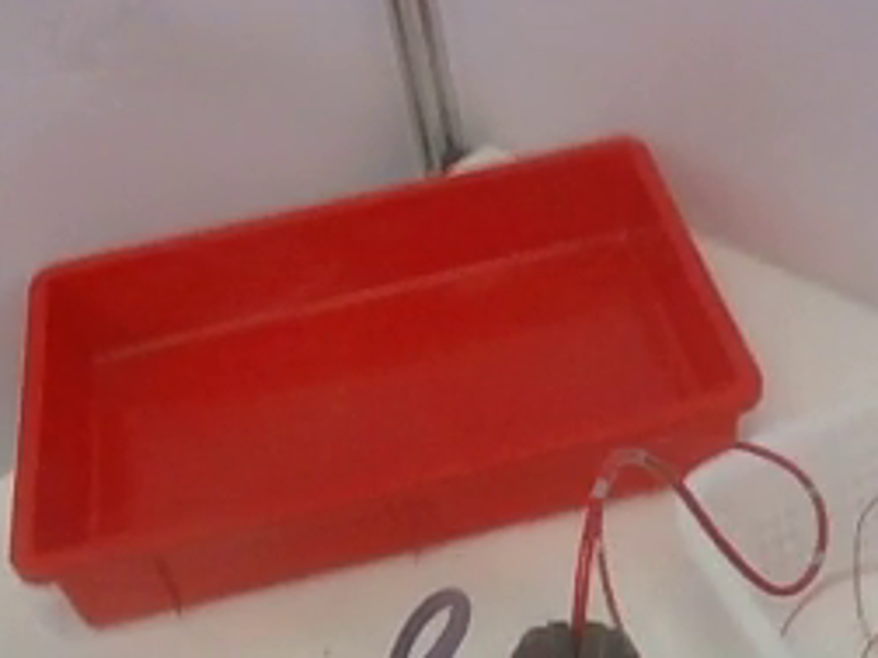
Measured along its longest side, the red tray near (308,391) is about 0.433 meters.
